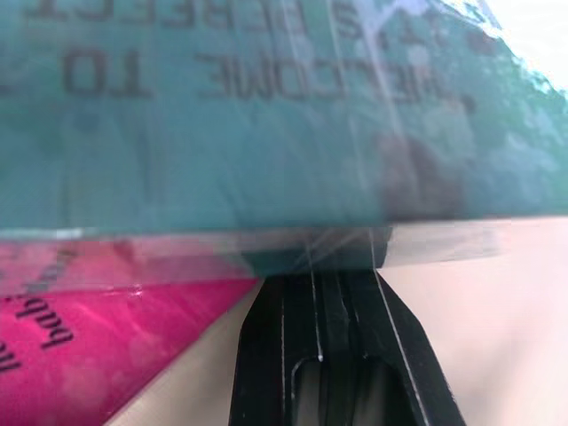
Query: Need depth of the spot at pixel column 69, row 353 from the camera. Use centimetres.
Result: 6.7 cm.
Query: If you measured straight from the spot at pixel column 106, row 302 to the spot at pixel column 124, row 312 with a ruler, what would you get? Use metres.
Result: 0.004 m.
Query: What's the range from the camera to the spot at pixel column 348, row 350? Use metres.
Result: 0.060 m.
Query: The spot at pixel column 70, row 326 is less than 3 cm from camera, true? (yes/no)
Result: No.
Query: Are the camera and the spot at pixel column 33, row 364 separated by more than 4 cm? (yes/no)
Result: Yes.
